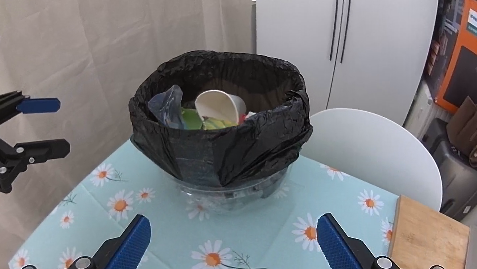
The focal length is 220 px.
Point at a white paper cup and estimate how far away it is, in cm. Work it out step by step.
Location: (214, 103)
Edge pixels: (219, 119), (222, 91)
Apparent size = sqrt((222 - 219)**2 + (119 - 91)**2) = 28 px
Real size ~ 4.7 cm
Distance from the camera = focal length * real size / apparent size = 220 * 4.7 / 28 = 36.9 cm
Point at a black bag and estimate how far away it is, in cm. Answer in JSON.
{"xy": [254, 149], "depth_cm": 21.2}
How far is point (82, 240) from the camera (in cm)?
32.0
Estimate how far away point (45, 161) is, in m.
0.141
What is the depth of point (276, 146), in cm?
21.7
